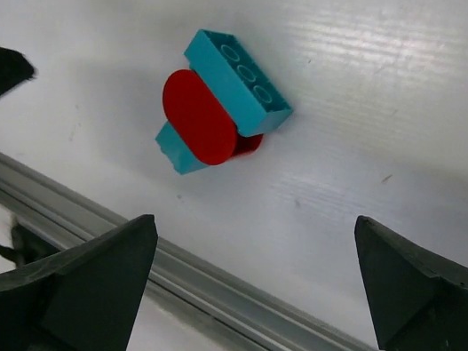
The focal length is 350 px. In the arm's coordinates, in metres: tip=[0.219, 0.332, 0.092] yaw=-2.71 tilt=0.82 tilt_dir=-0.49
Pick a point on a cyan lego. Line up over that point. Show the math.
Cyan lego: pixel (241, 87)
Where the gripper would land: (326, 187)
Gap right in the image ≈ -0.037 m
Gap up in the image ≈ 0.058 m
Image right, in the arm's axes = (cos(yaw), sin(yaw)) = (cos(-2.71), sin(-2.71)) = (-0.908, -0.418)
Image up, in the arm's axes = (-sin(yaw), cos(yaw)) = (0.418, -0.908)
Move = gap right × image right + gap up × image up = -0.037 × (-0.908, -0.418) + 0.058 × (0.418, -0.908) = (0.058, -0.037) m
Target = tip + move = (0.219, 0.332) + (0.058, -0.037) = (0.277, 0.295) m
Length of the move = √(0.058² + (-0.037)²) = 0.069 m
Lined up already (within 0.02 m)? 0.069 ≥ 0.02, so no
